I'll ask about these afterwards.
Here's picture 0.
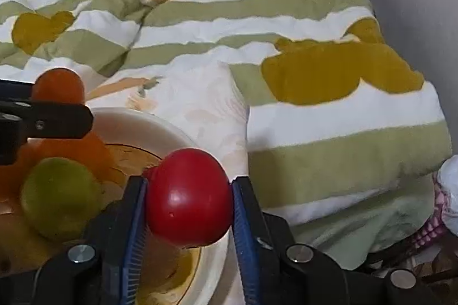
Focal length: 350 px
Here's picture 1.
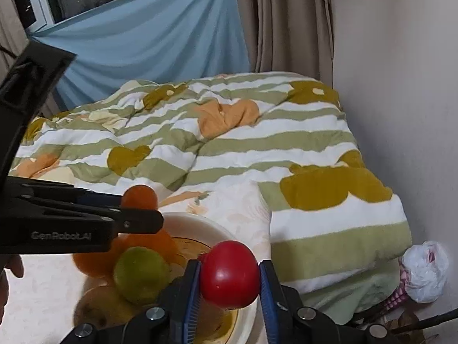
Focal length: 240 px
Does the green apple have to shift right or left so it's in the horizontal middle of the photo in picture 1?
right
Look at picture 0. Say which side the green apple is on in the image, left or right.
left
